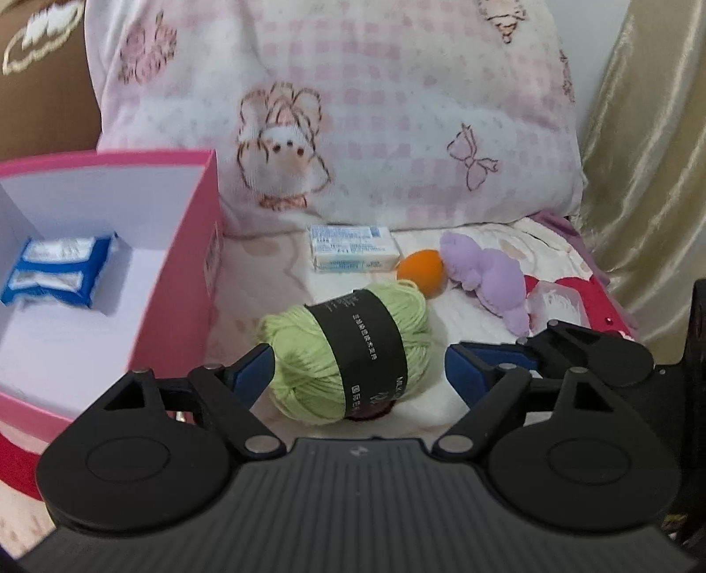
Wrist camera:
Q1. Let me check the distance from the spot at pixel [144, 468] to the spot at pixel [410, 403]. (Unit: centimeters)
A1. 20.4 cm

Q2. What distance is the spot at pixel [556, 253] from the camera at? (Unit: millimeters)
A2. 389 mm

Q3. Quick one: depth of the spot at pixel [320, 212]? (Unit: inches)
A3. 12.5 in

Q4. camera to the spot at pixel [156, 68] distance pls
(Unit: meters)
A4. 0.230 m

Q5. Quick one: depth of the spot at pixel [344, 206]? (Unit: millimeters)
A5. 317 mm

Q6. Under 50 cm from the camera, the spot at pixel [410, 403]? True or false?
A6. true

